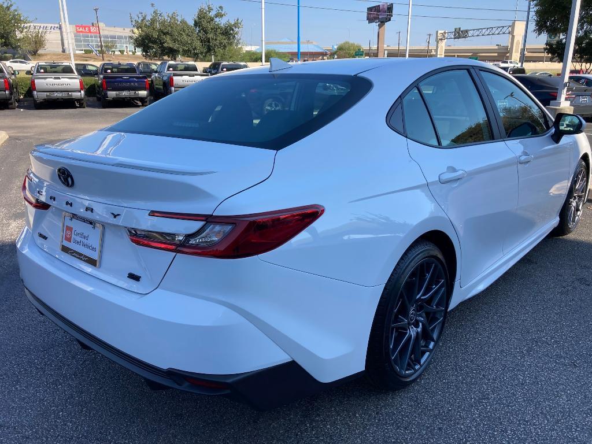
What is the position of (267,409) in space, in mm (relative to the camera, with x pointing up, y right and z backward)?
(-720, -110, -1876)

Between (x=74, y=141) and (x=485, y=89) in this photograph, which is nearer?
(x=74, y=141)

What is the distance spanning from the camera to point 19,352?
2.93 meters

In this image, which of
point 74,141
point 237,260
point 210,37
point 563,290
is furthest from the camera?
point 210,37

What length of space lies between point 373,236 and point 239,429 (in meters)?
1.14

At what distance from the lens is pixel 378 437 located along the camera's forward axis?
2254 mm

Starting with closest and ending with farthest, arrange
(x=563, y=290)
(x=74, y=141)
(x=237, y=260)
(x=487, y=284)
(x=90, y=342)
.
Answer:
(x=237, y=260) → (x=90, y=342) → (x=74, y=141) → (x=487, y=284) → (x=563, y=290)

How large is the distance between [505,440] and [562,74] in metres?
10.6

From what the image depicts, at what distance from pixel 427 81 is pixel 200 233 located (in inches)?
65.6

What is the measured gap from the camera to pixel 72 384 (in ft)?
8.70

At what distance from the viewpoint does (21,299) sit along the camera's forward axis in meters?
3.58

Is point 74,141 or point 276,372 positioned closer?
point 276,372

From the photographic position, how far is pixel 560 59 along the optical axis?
114 ft

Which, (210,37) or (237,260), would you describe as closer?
(237,260)

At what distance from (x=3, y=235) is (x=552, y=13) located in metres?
31.7

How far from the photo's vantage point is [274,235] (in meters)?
1.73

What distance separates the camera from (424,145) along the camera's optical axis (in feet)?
8.04

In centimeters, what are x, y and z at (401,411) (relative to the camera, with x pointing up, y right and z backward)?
(-94, 52, -243)

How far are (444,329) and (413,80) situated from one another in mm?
1623

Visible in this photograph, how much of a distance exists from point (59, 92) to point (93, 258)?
18625 millimetres

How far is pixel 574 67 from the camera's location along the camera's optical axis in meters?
45.5

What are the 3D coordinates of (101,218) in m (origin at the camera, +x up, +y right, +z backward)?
(0.01, -0.76, -1.91)

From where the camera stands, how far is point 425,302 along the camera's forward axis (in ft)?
8.61
